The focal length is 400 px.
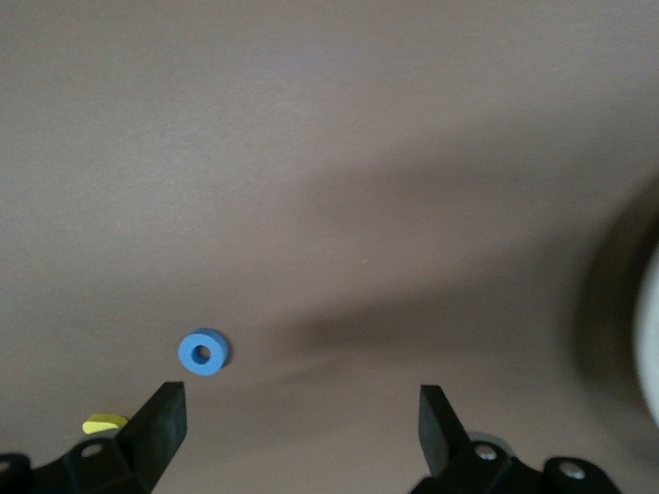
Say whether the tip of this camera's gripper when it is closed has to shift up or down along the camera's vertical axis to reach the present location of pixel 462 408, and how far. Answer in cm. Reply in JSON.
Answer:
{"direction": "down", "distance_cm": 2.8}

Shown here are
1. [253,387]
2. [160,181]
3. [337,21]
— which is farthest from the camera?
[253,387]

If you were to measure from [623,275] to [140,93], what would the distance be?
252 mm

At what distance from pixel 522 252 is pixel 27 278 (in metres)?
0.265

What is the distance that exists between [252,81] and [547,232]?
15.9cm

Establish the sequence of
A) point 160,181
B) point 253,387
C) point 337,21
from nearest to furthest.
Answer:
point 337,21 → point 160,181 → point 253,387

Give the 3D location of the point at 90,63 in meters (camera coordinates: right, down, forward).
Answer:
(-0.117, -0.090, 0.191)

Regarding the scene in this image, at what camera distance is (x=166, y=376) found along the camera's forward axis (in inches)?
8.90

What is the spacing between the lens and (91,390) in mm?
232

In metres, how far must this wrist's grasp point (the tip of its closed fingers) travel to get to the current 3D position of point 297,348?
0.053

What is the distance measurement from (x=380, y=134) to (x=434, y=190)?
0.037 meters

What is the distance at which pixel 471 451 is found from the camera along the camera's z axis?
0.104 m

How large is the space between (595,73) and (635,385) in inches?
6.20

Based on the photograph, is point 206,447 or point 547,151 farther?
point 206,447

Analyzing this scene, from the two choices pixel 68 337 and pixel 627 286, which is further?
pixel 68 337

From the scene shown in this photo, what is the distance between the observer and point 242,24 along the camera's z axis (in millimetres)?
182

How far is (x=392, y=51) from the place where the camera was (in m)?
0.180

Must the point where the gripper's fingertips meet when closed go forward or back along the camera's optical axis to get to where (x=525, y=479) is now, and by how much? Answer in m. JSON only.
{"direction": "back", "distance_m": 0.063}

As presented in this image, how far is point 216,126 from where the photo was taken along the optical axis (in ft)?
0.634

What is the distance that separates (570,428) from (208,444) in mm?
204

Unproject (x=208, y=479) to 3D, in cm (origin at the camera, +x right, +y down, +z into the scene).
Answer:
(-7.5, 14.0, 24.0)

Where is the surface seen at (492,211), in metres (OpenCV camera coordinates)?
(0.078, -0.018, 0.193)

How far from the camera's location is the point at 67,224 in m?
0.210

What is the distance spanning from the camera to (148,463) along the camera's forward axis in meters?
0.120

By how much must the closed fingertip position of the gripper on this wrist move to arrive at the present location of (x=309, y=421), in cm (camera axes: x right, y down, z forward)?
(-0.2, 3.9, 6.2)

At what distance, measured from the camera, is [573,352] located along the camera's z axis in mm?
204

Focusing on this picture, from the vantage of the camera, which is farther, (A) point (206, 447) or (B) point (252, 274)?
(A) point (206, 447)
